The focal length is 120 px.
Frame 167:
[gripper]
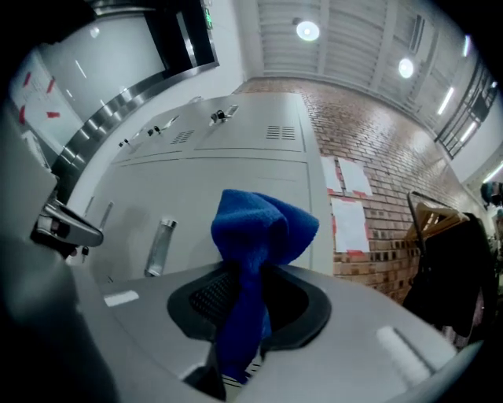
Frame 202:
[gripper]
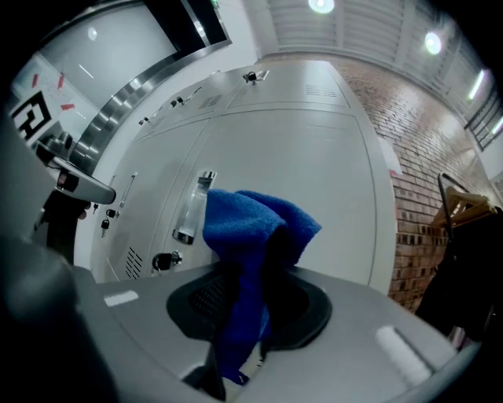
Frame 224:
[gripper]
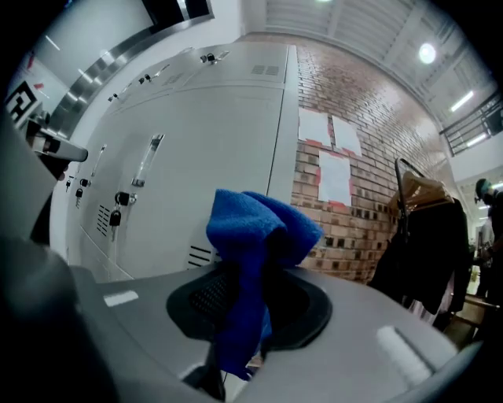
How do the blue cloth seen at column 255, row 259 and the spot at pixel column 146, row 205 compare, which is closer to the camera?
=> the blue cloth seen at column 255, row 259
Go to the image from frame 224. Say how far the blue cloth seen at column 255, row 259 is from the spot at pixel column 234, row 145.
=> roughly 15.1 cm
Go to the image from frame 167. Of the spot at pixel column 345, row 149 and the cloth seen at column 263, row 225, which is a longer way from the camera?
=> the spot at pixel column 345, row 149
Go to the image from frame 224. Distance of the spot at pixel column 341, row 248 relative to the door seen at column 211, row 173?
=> roughly 70.7 cm
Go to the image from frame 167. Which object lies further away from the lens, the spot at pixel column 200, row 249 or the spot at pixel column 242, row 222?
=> the spot at pixel column 200, row 249
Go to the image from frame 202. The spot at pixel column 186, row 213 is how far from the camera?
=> roughly 15.5 cm
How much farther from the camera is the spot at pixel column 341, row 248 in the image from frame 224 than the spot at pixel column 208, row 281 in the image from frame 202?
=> 46.1 cm
